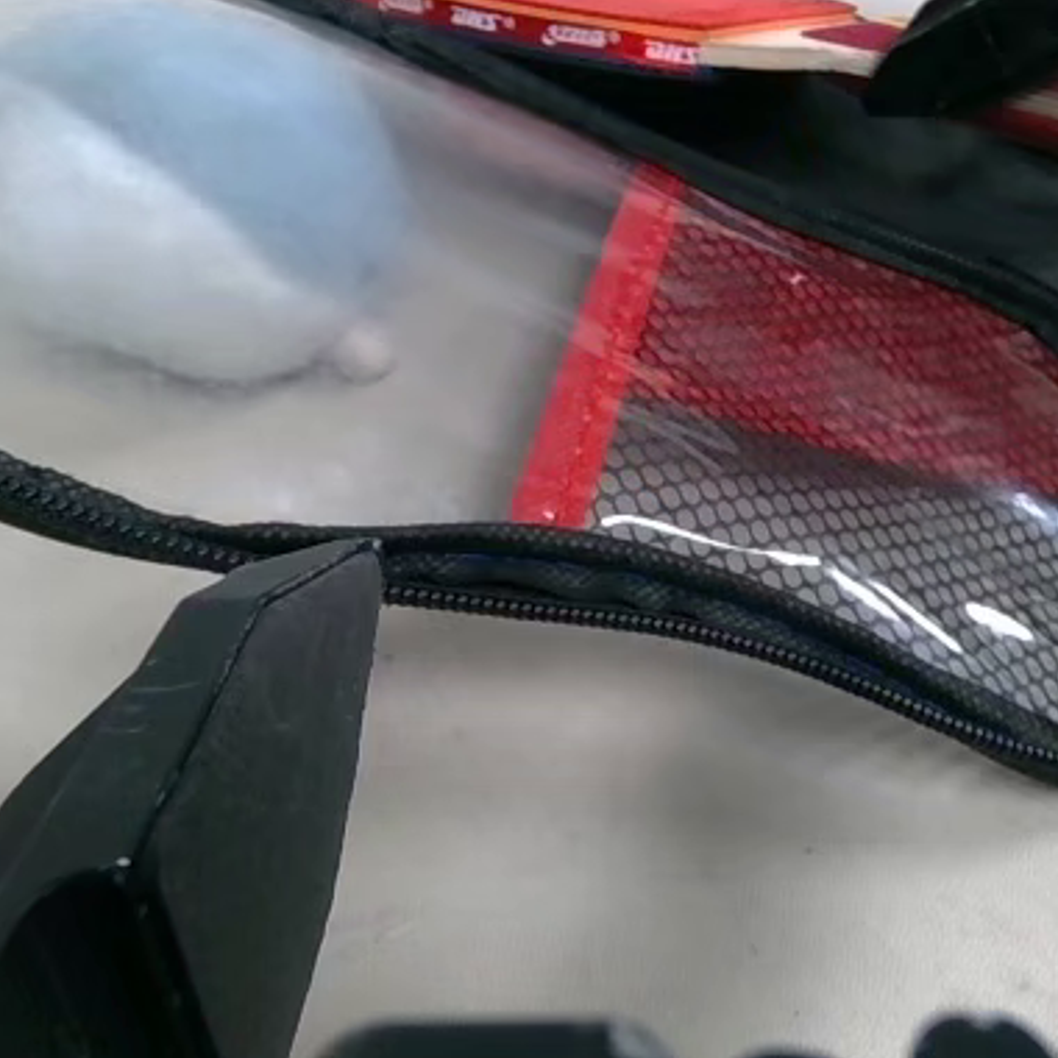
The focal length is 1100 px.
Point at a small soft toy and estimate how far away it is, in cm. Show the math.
Location: (185, 187)
Opposite edges: (140, 4), (140, 357)
Size in the image = 357 − 4 = 353 px
Real size ≈ 6.1 cm
Distance from the camera = focal length × real size ÷ size in the image = 1100 × 6.1 ÷ 353 = 19.0 cm
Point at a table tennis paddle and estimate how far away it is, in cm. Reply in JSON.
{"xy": [586, 6], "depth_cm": 25.1}
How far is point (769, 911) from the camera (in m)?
0.151
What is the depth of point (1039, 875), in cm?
15.8
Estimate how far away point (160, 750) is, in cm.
6.4
